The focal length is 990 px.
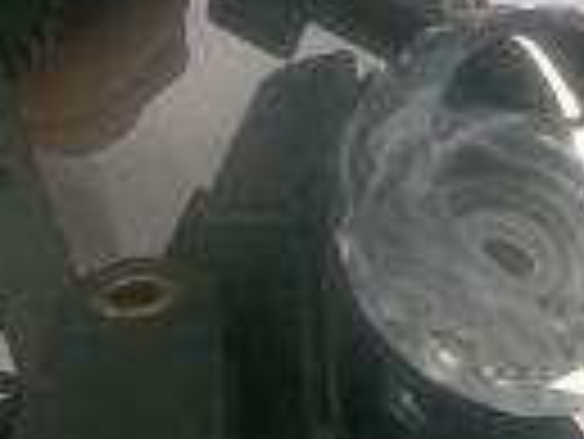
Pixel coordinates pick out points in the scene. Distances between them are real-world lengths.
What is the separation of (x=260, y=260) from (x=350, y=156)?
0.045 feet

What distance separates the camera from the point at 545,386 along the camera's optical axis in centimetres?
7.9

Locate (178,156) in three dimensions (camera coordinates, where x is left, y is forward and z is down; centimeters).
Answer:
(3.0, 27.5, -1.8)

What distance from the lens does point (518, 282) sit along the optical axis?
8.0 centimetres

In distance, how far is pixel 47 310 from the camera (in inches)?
5.00

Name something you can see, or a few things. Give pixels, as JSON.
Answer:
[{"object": "clear faceted crystal ball", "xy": [540, 205]}]

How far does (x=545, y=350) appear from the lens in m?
0.079

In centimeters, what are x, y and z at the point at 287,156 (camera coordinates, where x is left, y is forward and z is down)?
(0.0, 8.5, -0.5)

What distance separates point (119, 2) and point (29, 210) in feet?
0.180

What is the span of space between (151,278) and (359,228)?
1.8cm

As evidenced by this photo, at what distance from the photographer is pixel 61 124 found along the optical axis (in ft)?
0.578

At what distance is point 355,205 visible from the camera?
8.4cm

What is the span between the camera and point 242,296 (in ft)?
0.259

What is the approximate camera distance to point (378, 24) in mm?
147
